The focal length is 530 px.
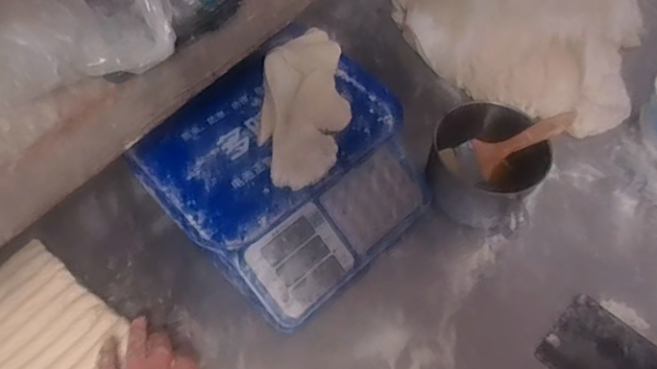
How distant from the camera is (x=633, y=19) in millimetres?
912

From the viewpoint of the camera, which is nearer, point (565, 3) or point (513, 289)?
point (513, 289)

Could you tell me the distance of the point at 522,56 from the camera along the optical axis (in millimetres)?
806

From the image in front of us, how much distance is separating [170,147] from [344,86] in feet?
0.767

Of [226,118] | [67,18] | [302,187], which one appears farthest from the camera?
[226,118]

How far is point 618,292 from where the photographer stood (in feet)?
2.198

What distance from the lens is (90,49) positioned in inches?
13.36

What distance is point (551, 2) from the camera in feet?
2.682

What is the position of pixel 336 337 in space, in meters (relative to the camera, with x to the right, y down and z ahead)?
(0.009, 0.175, 0.611)

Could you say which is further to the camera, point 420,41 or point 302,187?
point 420,41

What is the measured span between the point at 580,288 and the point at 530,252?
0.072 m

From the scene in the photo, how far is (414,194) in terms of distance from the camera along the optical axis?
68.7cm

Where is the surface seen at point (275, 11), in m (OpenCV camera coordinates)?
(-0.047, -0.153, 0.473)

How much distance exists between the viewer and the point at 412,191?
0.684 m

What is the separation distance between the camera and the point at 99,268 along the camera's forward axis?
2.160 ft

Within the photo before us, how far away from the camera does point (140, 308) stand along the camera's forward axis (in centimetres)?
62.6

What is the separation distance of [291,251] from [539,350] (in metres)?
0.311

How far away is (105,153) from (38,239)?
34.5 centimetres

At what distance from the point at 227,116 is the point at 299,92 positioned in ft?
0.309

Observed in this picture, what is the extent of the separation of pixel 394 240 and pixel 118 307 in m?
0.342

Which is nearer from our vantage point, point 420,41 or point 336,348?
point 336,348

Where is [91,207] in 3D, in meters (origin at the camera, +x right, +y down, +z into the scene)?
(-0.310, 0.030, 0.701)

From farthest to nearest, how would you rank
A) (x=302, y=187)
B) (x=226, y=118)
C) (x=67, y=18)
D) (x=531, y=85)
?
(x=531, y=85) > (x=226, y=118) > (x=302, y=187) > (x=67, y=18)
